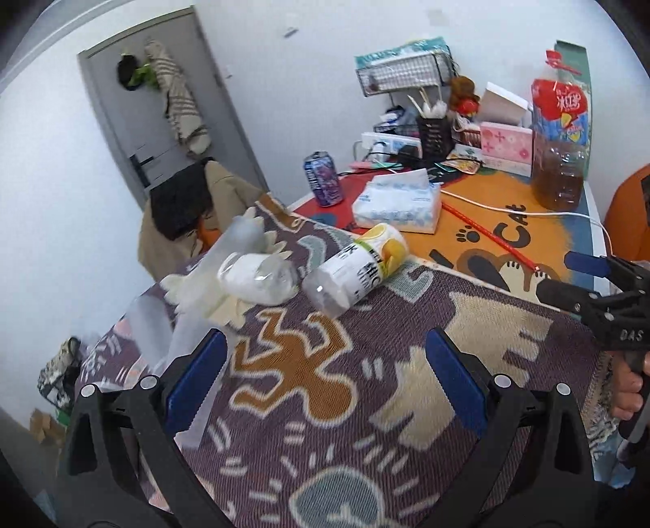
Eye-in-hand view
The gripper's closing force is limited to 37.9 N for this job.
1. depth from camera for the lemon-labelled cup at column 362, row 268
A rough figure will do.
28 centimeters
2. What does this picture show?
It shows a gripper with blue-padded jaws in front of a messy table with a patterned cloth, plastic containers and assorted household items.
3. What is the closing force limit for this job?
The closing force limit is 37.9 N.
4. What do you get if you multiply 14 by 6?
It's 84.
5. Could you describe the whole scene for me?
A cluttered table or desk is covered with a purple patterned cloth showing brown and cream figures, with plastic containers and a crumpled clear bag lying on it. Behind them are a can, a pack of tissues, a bottle and some boxes on a colourful mat. Black gripper jaws with blue pads reach in from the bottom, and a grey door with clothes hanging on it stands in the background.
